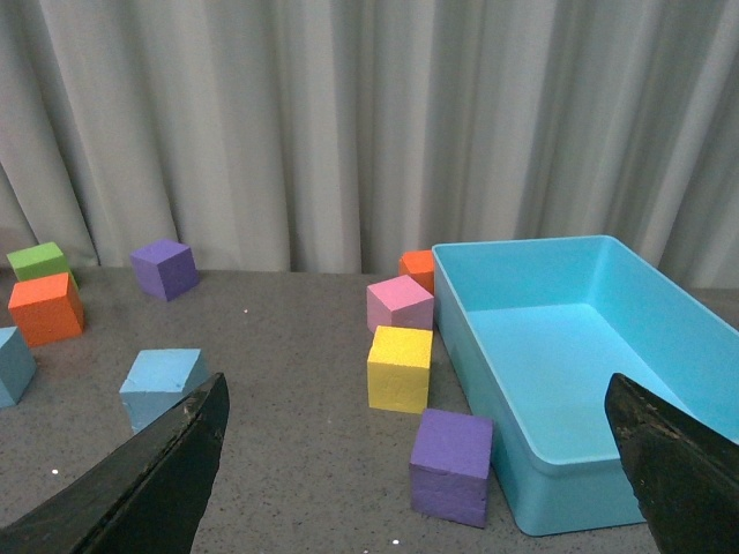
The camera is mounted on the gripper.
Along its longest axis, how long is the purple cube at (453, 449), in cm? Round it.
8 cm.
